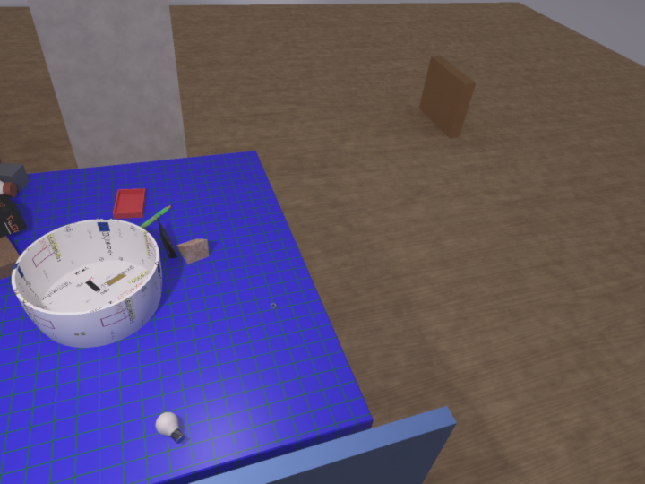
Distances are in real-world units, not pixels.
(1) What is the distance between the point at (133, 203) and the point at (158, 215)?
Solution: 7.4 cm
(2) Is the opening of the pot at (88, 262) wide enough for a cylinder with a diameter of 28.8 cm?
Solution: no
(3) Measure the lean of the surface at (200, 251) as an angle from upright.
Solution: 0 degrees
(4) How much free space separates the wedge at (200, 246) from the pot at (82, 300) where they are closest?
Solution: 5.4 cm
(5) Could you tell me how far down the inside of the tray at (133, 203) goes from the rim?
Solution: 1.1 cm
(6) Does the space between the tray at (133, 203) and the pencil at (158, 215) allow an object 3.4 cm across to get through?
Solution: no
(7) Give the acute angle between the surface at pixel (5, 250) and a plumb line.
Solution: 90 degrees
